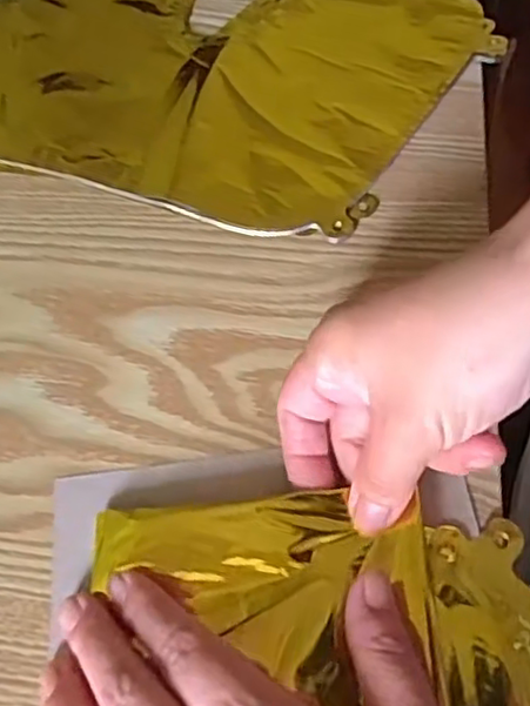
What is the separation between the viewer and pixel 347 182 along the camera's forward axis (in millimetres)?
370

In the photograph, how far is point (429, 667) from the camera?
27.3 centimetres

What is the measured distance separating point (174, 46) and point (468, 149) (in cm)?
17.9

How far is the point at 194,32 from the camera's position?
1.413ft

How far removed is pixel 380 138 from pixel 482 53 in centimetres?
8.8

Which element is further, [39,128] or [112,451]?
[39,128]

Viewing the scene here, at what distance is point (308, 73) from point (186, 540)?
0.264m

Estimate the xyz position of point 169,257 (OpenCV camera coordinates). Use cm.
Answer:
(-4.6, -4.8, 35.8)

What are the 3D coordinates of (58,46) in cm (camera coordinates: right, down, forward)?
(-12.2, -18.2, 41.8)

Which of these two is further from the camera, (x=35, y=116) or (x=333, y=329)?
(x=35, y=116)

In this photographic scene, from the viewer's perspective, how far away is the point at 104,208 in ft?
1.227

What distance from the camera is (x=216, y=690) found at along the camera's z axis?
0.234m

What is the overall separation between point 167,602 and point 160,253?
165 mm

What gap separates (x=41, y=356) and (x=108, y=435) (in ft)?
0.171

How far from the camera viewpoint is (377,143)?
0.381 metres

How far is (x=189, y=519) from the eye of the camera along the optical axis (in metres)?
0.290

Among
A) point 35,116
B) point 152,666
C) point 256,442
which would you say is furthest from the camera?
point 35,116

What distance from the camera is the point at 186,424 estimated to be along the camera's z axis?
31.9cm

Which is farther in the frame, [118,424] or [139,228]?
[139,228]

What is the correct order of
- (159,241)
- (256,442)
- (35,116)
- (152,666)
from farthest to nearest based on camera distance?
(35,116) → (159,241) → (256,442) → (152,666)

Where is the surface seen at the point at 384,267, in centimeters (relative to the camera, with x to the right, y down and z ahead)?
(5.7, -4.3, 34.8)

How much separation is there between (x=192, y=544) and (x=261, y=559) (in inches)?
1.06

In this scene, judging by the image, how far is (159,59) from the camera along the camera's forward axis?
41.1 cm
